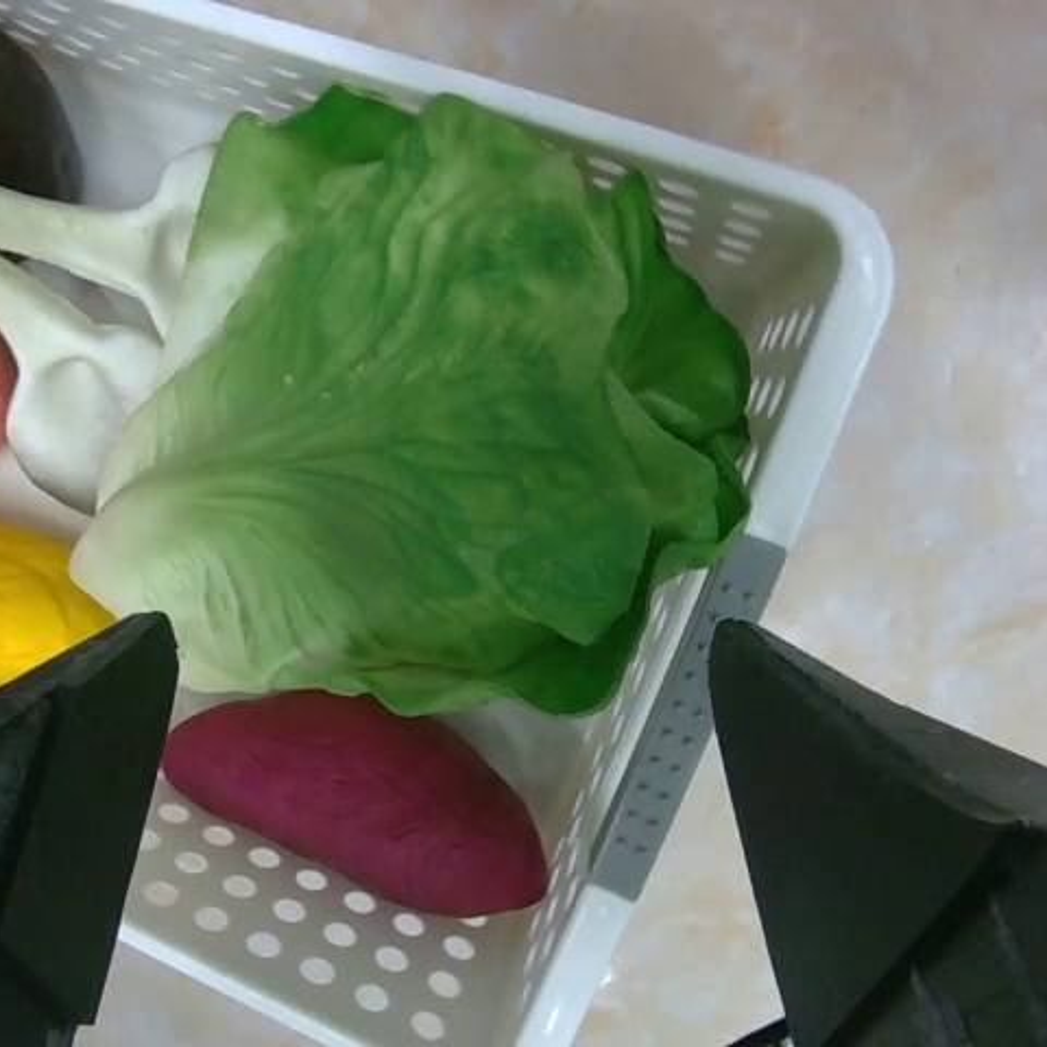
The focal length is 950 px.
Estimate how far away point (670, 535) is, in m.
0.17
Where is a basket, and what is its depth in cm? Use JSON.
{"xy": [363, 971], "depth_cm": 23.4}
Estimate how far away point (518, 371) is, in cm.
16.2
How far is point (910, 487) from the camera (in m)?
0.25
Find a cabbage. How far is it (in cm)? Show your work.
Location: (422, 474)
Edges: (352, 693), (547, 146)
Apparent size = sqrt((547 - 352)**2 + (693 - 146)**2) = 581 px
Real size ~ 11.1 cm
Distance = focal length * real size / apparent size = 950 * 11.1 / 581 = 18.1 cm
